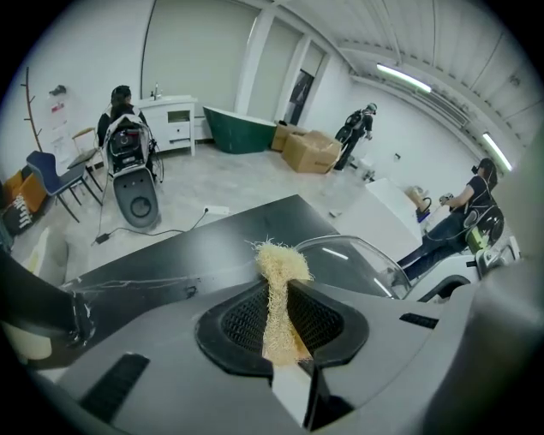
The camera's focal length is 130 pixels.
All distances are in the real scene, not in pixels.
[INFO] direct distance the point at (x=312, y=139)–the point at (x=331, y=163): 56 centimetres
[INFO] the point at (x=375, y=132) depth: 263 centimetres
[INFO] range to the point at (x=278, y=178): 176 centimetres
